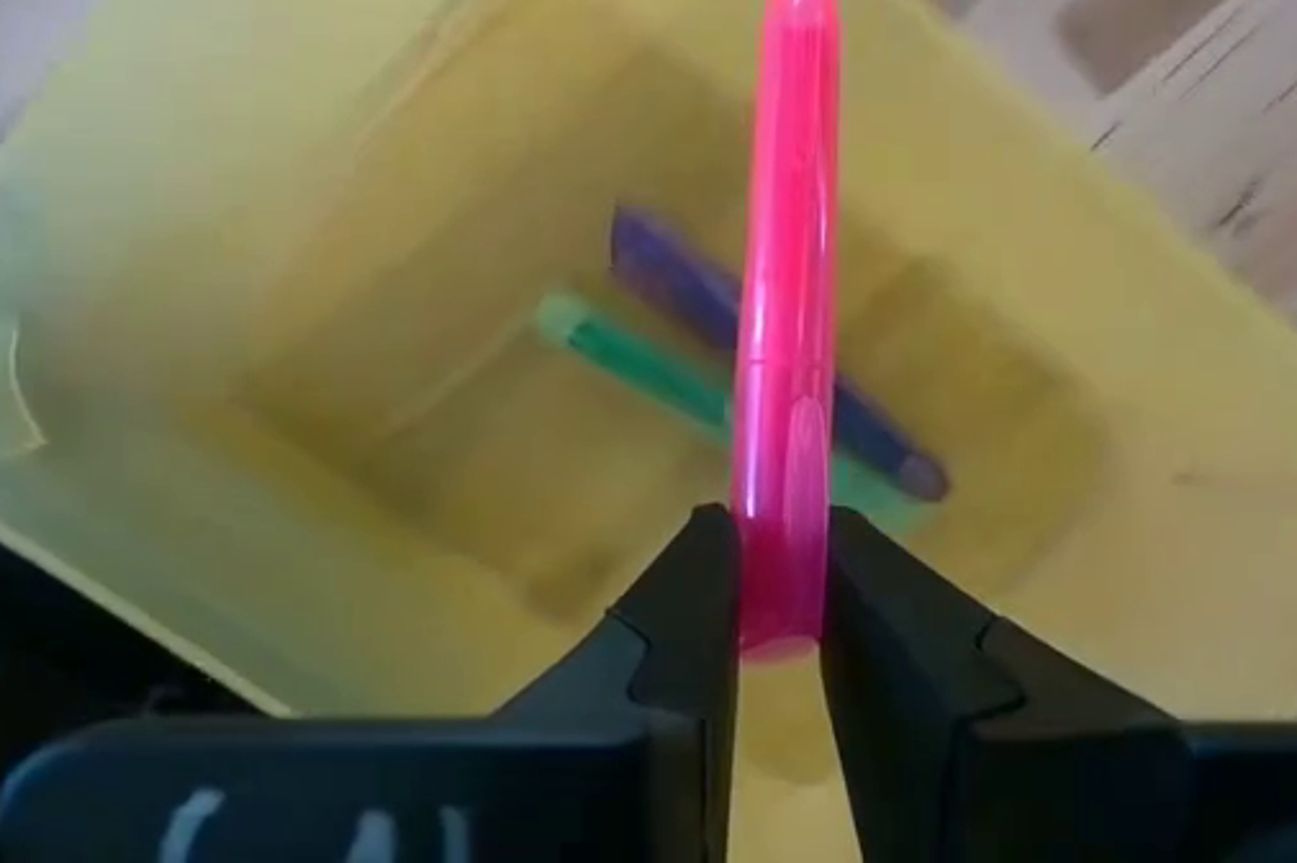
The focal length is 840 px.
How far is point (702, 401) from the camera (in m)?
0.18
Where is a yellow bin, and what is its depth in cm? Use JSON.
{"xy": [232, 396], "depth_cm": 17.0}
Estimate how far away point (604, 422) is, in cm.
17.8
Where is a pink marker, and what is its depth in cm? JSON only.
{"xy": [787, 335], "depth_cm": 9.7}
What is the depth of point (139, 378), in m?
0.17
